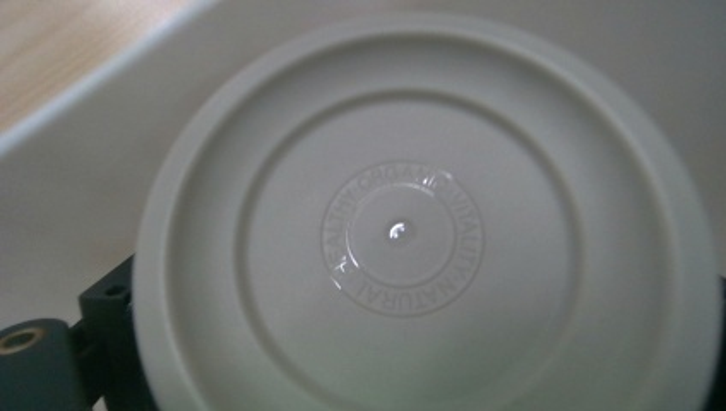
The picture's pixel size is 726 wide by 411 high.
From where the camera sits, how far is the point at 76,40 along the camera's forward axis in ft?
0.702

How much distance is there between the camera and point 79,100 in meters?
0.196

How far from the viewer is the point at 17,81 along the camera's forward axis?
20.6 cm

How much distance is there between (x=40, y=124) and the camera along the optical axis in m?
0.194

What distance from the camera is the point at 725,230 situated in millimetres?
96

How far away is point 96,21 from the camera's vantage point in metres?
0.218

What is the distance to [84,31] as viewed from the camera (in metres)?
0.216
